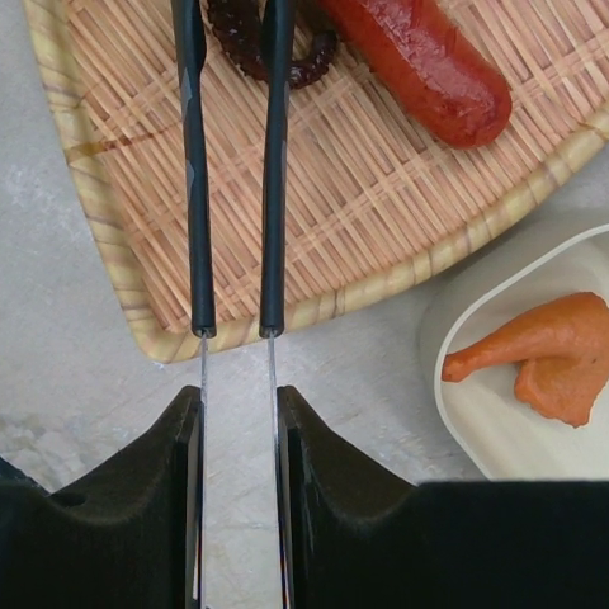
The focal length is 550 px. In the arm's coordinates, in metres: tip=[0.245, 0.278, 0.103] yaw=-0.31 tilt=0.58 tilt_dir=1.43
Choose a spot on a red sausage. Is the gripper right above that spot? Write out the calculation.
Red sausage: pixel (448, 88)
Going straight down, the gripper lands at: (258, 347)
Offset right in the image ≈ 0.059 m
Offset up in the image ≈ 0.087 m
Image right, in the arm's axes = (cos(yaw), sin(yaw)) = (cos(-0.31), sin(-0.31)) = (0.952, -0.305)
Image up, in the arm's axes = (-sin(yaw), cos(yaw)) = (0.305, 0.952)
Move = offset right × image right + offset up × image up = 0.059 × (0.952, -0.305) + 0.087 × (0.305, 0.952) = (0.083, 0.065) m
New position = tip + move = (0.245, 0.278) + (0.083, 0.065) = (0.328, 0.343) m
Length of the move = √(0.083² + 0.065²) = 0.105 m
Lined up (within 0.02 m)? 0.105 ≥ 0.02, so no
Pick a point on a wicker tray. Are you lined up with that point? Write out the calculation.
Wicker tray: pixel (400, 202)
Going straight down, the gripper lands at: (258, 347)
Offset right in the image ≈ 0.051 m
Offset up in the image ≈ 0.052 m
Image right, in the arm's axes = (cos(yaw), sin(yaw)) = (cos(-0.31), sin(-0.31)) = (0.952, -0.305)
Image up, in the arm's axes = (-sin(yaw), cos(yaw)) = (0.305, 0.952)
Move = offset right × image right + offset up × image up = 0.051 × (0.952, -0.305) + 0.052 × (0.305, 0.952) = (0.064, 0.034) m
New position = tip + move = (0.245, 0.278) + (0.064, 0.034) = (0.309, 0.312) m
Length of the move = √(0.064² + 0.034²) = 0.072 m
Lined up (within 0.02 m)? 0.072 ≥ 0.02, so no
